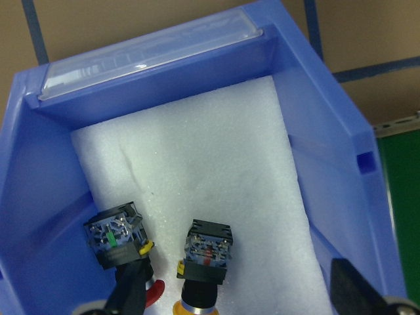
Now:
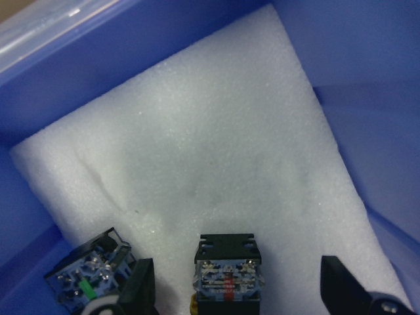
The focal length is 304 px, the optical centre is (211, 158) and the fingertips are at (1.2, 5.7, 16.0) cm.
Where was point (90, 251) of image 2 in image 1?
[120, 213]
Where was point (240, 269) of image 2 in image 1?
[218, 244]
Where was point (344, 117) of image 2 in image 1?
[303, 158]
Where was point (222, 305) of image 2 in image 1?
[201, 267]
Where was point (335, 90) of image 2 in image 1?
[299, 141]
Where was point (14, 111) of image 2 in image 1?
[89, 108]
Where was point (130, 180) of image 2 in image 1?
[152, 171]
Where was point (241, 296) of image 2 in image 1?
[215, 263]
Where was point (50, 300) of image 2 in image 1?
[83, 242]
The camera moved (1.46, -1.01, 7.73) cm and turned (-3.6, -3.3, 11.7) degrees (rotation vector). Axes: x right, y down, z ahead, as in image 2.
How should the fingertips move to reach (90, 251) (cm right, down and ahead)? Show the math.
Same point in image 1: (120, 213)
Lens distortion: small
Without the rotation = (120, 213) rotated by (3.6, 3.3, -11.7) degrees = (150, 208)
Parallax in x = 150 - 90 = 60 px
Pixels from centre = 150 - 211 = -61 px
Depth = (focal length · move right - pixels from centre · move ahead) / parallax = (304 · 1.46 - (-61) · 7.73) / 60 = (443.84 - (-471.53)) / 60 = 915.37 / 60 = 15.3 cm
Right of the camera = (x - centre x) · depth / focal length = (90 - 211) · 15.3 / 304 = -6.1 cm
Down from the camera = (y - centre y) · depth / focal length = (251 - 158) · 15.3 / 304 = 4.7 cm
Offset = (right, down, depth) - fingertips = (-6.1, 4.7, 15.3) - (1.2, 5.7, 16.0) = (-7.3, -1.0, -0.7) cm
Is that point where the fingertips would close? no
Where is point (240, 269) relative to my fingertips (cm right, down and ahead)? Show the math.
Same point in image 1: (218, 244)
Lens distortion: small
Without the rotation = (218, 244) rotated by (3.6, 3.3, -11.7) degrees = (250, 219)
Parallax in y = 219 - 269 = -50 px
Pixels from centre = 219 - 158 = 61 px
Depth = (focal length · move down - pixels from centre · move ahead) / parallax = (304 · (-1.01) - 61 · 7.73) / (-50) = (-307.04 - 471.53) / (-50) = -778.57 / (-50) = 15.6 cm
Right of the camera = (x - centre x) · depth / focal length = (240 - 211) · 15.6 / 304 = 1.5 cm
Down from the camera = (y - centre y) · depth / focal length = (269 - 158) · 15.6 / 304 = 5.7 cm
Offset = (right, down, depth) - fingertips = (1.5, 5.7, 15.6) - (1.2, 5.7, 16.0) = (0.3, 0.0, -0.4) cm
Is that point where the fingertips would close? yes
